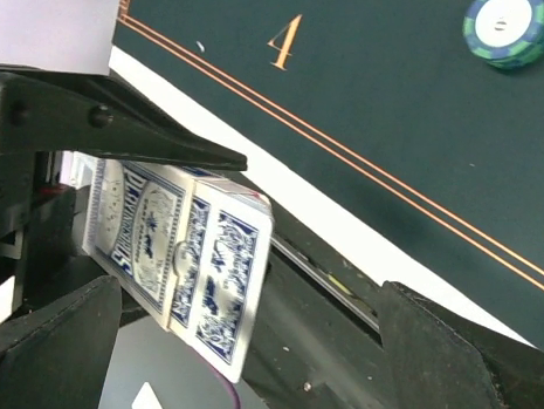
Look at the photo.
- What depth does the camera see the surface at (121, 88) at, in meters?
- About 0.208 m
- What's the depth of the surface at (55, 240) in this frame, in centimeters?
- About 20.1 cm
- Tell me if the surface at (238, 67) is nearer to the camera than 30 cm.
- No
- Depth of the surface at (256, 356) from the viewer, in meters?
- About 0.431 m
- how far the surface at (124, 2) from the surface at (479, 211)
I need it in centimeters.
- About 46.2 cm
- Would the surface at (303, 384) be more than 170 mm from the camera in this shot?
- Yes
